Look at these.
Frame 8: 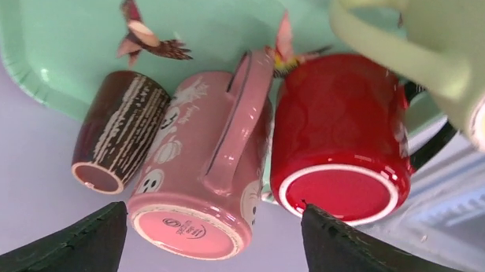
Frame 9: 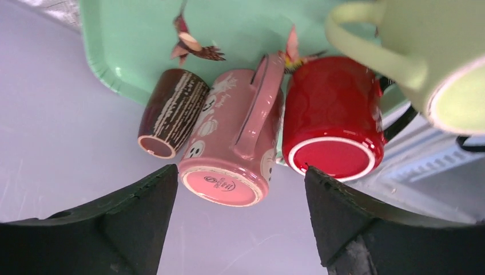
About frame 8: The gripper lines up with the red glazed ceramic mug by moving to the right.
